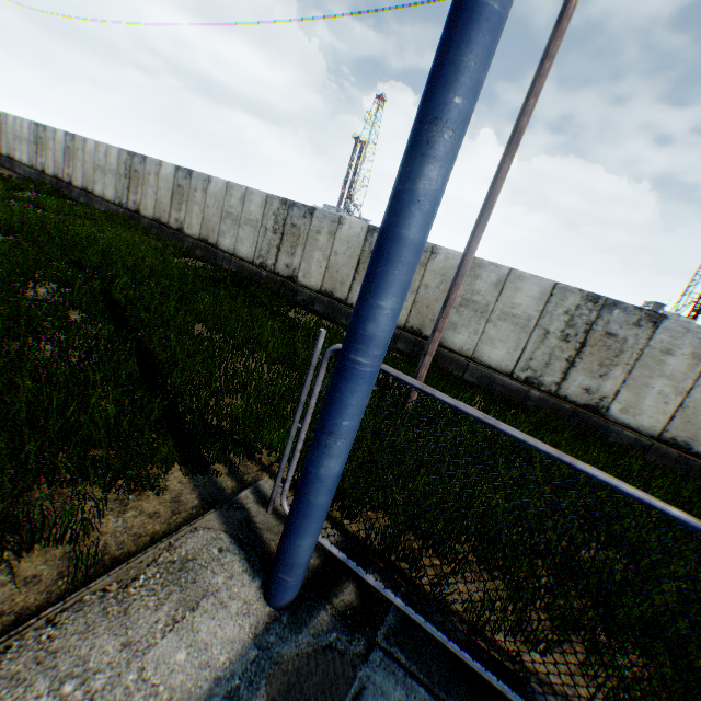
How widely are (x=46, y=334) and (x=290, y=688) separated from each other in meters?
6.54

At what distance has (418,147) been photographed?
6.34 ft

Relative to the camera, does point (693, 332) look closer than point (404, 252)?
No

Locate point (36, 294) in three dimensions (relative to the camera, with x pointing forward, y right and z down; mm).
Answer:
(7789, -6974, -1254)

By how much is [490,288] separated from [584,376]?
11.4ft

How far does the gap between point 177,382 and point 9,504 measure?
2.99 metres

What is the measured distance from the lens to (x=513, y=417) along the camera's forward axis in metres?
8.89

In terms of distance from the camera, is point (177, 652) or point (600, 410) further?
point (600, 410)

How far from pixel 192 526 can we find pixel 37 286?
7130 millimetres

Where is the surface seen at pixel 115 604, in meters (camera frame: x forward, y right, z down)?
(2.69, -1.81, 1.95)

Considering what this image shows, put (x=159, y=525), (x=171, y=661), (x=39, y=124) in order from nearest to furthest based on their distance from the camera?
(x=171, y=661) < (x=159, y=525) < (x=39, y=124)

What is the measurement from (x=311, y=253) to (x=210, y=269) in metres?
4.14

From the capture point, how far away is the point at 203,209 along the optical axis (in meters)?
16.1

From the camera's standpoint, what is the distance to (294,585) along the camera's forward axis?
9.68 ft

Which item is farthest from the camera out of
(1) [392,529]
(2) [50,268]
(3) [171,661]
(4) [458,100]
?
(2) [50,268]

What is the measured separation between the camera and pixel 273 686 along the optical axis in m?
2.52

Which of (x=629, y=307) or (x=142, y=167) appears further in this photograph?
(x=142, y=167)

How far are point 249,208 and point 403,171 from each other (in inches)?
566

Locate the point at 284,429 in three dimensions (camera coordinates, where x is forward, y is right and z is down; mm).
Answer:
(5379, -1017, 1219)

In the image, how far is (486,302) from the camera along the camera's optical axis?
10.5 metres

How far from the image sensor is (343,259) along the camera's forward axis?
41.9 ft

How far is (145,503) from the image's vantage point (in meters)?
3.78

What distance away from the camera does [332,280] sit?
13.1 meters
